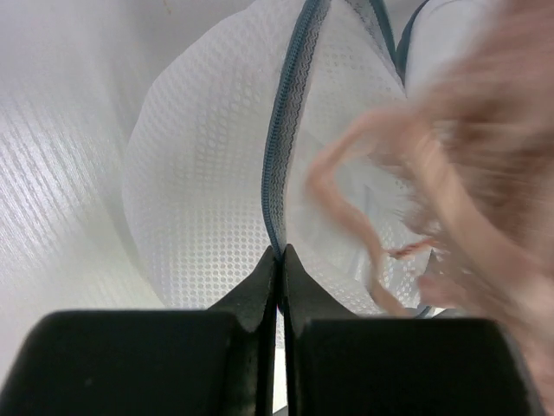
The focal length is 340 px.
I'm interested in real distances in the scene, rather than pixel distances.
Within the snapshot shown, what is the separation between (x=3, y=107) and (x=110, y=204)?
0.205 feet

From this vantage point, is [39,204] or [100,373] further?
[39,204]

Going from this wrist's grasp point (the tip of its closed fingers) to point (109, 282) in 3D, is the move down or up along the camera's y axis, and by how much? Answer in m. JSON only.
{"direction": "down", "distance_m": 0.023}

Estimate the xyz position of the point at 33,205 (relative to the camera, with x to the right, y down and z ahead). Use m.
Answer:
(-0.124, -0.002, 0.167)

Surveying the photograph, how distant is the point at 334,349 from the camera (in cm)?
3.2

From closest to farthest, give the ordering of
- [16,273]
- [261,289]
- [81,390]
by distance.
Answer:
[81,390]
[261,289]
[16,273]

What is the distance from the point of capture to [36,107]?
6.17 inches

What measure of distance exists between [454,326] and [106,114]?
182mm

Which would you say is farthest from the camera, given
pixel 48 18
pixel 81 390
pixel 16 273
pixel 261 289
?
pixel 16 273

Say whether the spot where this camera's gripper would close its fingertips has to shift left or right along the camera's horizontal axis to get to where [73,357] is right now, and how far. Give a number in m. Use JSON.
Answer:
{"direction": "left", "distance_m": 0.018}

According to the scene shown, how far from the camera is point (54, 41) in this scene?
152 mm

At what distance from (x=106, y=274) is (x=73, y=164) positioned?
0.210 ft

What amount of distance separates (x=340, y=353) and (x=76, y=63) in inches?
7.18

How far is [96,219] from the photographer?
18.1 cm

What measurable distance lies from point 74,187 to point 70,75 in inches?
2.13

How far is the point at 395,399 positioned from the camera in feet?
0.095

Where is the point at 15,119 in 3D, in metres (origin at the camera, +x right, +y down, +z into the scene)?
(-0.123, -0.042, 0.154)

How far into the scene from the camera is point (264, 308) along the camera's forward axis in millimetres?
81

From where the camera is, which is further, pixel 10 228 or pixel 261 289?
pixel 10 228

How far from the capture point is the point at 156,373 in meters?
0.030

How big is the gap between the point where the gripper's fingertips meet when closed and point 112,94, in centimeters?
11.4

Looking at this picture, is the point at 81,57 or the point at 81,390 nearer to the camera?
the point at 81,390

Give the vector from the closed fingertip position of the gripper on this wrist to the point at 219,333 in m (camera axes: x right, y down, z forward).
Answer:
(-0.004, -0.006, -0.116)

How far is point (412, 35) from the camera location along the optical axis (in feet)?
0.748

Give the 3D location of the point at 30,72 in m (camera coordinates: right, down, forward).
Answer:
(-0.114, -0.062, 0.152)

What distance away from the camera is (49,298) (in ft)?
0.598

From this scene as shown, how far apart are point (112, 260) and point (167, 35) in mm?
124
